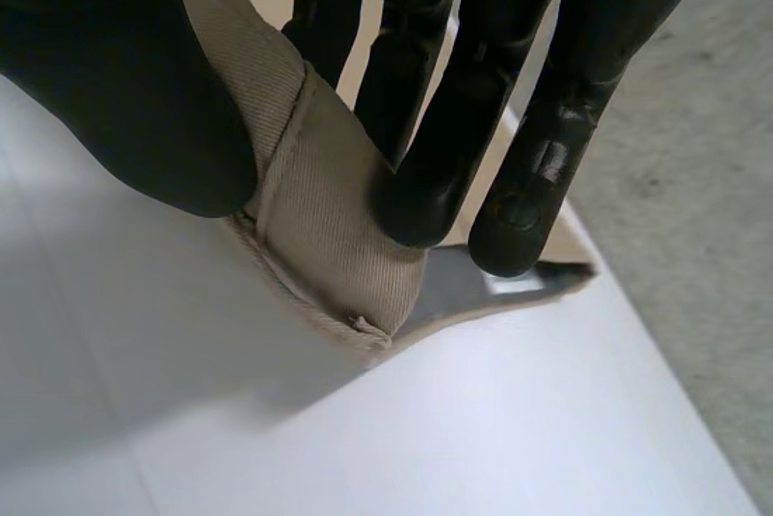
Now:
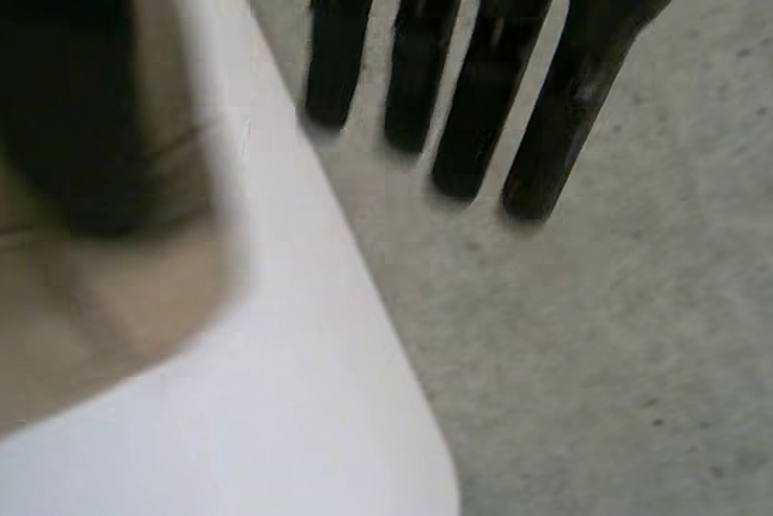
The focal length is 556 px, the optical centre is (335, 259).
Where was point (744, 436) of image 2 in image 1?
out of view
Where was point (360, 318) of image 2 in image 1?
[683, 436]
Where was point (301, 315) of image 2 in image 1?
[636, 440]
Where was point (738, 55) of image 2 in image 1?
out of view
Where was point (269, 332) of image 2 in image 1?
[617, 460]
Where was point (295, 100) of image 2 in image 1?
[582, 219]
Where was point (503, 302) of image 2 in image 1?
out of view
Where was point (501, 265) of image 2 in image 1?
out of view
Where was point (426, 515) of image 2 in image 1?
out of view
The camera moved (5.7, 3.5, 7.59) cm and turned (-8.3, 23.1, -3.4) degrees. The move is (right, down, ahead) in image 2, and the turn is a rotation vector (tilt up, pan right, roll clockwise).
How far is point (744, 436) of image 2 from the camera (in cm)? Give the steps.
In image 1: out of view, so can't triangulate
Depth by eye: about 52.4 cm
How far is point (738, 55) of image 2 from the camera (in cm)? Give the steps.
In image 1: out of view, so can't triangulate
Depth by eye: about 44.8 cm
